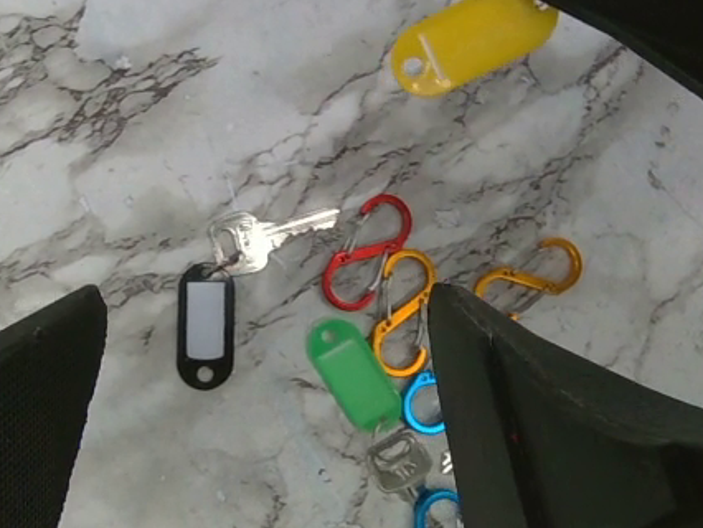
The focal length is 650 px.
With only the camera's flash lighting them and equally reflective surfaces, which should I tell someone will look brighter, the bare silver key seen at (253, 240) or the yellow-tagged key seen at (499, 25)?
The yellow-tagged key.
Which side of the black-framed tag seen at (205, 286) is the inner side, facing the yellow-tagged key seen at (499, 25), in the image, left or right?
Right.
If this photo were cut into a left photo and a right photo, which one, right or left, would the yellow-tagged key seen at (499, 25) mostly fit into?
Right.
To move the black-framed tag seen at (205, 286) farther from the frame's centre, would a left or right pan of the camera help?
Right.
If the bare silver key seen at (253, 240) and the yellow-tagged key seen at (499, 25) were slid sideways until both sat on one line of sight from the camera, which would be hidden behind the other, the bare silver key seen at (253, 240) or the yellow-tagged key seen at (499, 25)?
The bare silver key.
